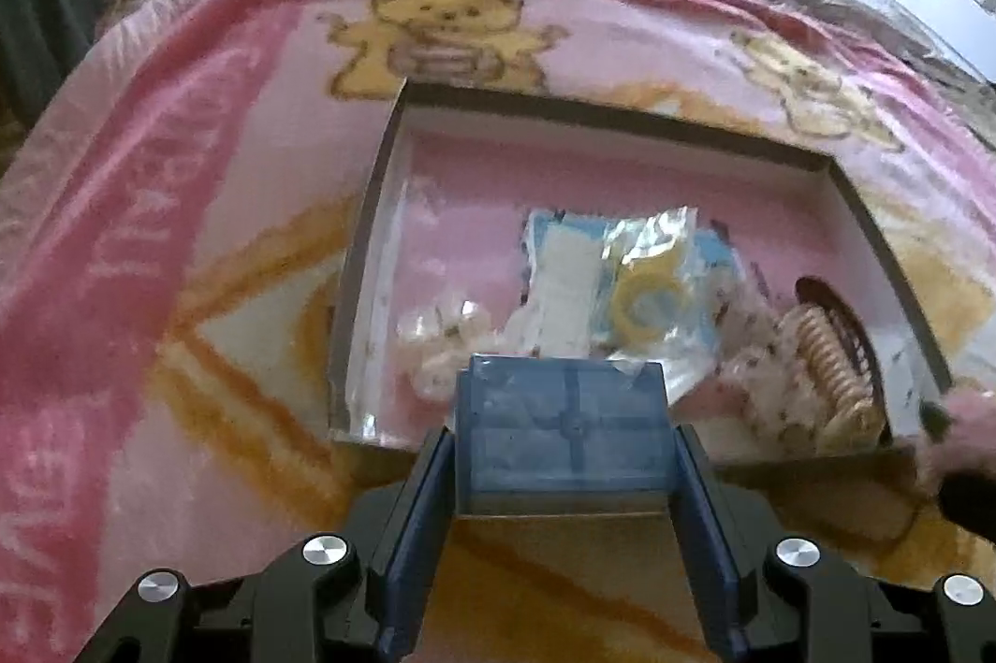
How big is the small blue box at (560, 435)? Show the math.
Real span: about 4.2 cm
Opposite edges: (456, 435), (673, 435)
Span in pixels = 673 - 456 = 217 px
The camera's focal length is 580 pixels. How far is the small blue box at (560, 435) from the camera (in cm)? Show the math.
Depth = focal length * real span / span in pixels = 580 * 4.2 / 217 = 11.2 cm
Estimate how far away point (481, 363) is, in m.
0.113
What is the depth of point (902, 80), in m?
0.662
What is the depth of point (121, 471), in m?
0.177
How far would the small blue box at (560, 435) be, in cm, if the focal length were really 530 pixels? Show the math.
Depth = focal length * real span / span in pixels = 530 * 4.2 / 217 = 10.3 cm
